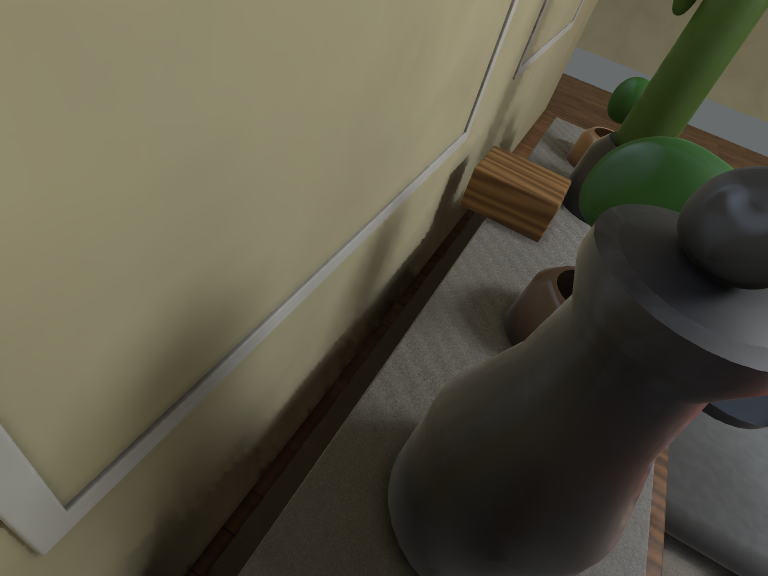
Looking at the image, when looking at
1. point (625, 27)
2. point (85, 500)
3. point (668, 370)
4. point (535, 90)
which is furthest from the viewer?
point (625, 27)

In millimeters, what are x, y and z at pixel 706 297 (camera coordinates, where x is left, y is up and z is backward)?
(-327, -10, -470)

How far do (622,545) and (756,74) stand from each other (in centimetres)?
659.8

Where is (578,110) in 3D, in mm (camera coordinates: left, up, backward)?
(-1889, 1723, -4506)

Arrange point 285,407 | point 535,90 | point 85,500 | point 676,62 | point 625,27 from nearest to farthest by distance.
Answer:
1. point 85,500
2. point 285,407
3. point 676,62
4. point 535,90
5. point 625,27

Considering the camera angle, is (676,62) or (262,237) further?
(676,62)

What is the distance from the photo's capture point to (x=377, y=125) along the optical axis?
93.5 cm

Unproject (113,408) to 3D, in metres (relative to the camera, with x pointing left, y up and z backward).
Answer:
(0.356, -0.159, -0.611)

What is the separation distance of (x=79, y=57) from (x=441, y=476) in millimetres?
712

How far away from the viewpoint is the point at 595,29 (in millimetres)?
5936

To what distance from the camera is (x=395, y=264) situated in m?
1.759

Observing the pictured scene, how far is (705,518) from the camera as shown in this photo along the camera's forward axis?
157.3cm

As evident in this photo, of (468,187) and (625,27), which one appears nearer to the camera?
(468,187)

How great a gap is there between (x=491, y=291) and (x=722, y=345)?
1133 millimetres

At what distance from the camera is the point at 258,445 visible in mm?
1310

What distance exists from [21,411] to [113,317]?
124mm

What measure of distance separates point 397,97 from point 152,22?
0.631 m

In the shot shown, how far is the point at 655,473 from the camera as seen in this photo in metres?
1.238

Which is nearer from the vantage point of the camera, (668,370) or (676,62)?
(668,370)

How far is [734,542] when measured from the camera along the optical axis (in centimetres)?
154.0

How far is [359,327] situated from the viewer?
1.740 m

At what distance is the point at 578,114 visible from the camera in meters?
4.431

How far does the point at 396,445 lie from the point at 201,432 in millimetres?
446
